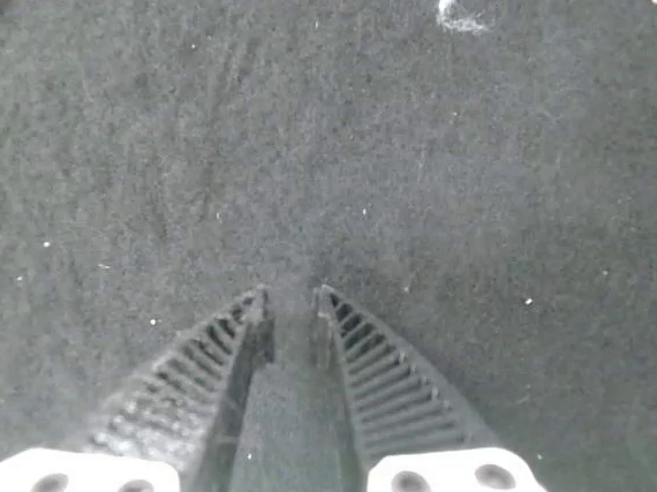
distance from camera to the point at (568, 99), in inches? The distance from the camera to the point at (568, 99) is 5.1in.
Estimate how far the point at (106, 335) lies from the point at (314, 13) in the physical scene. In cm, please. The distance separating the point at (314, 13) and the point at (106, 335) is roughly 10.3cm.
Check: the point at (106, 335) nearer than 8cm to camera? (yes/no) No.
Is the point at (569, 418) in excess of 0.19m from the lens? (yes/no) No.
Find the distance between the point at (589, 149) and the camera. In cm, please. From the viewpoint of this photo, the point at (589, 149) is 12.9cm away.
